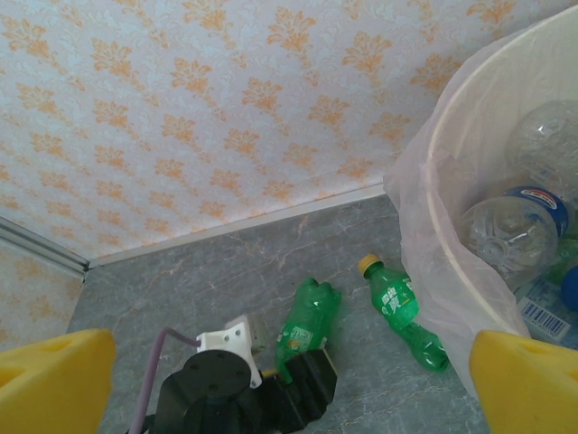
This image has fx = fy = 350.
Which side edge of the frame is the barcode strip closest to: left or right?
Right

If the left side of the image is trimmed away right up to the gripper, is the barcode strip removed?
No

